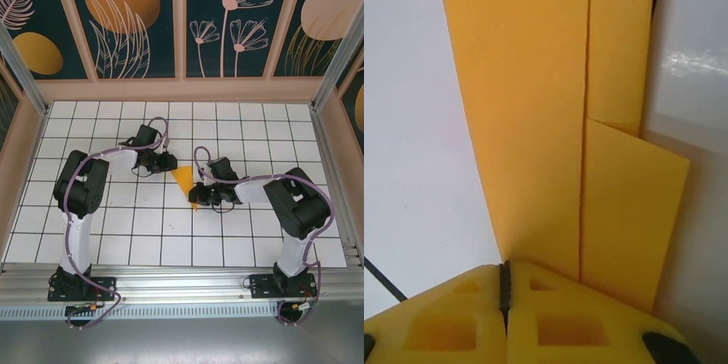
<question>What move do the gripper fingers need, in their own frame, to reach the paper plane @ (520,84)?</question>
<answer>Right 2 mm, then up 44 mm, then forward 10 mm.</answer>
